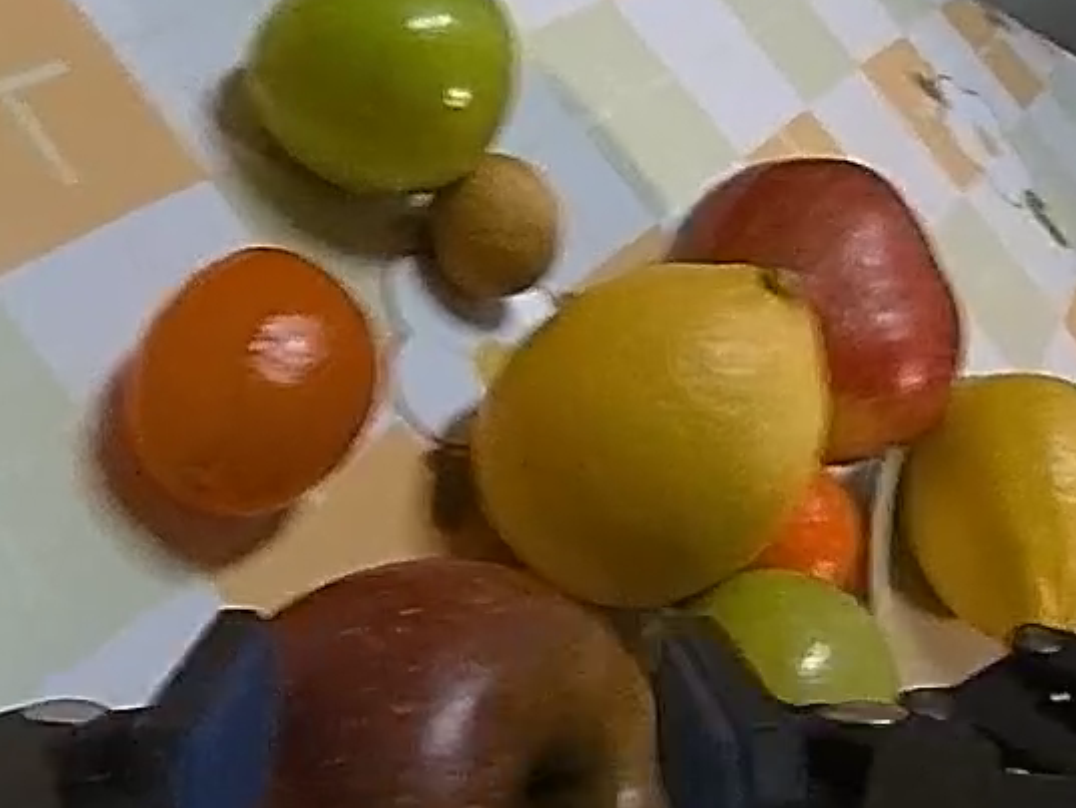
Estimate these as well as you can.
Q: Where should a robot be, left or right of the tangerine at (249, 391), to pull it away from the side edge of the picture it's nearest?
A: right
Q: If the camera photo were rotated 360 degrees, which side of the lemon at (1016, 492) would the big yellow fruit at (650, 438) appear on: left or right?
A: left
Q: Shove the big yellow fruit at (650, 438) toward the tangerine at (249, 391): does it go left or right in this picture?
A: left
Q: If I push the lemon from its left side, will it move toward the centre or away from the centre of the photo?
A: away from the centre
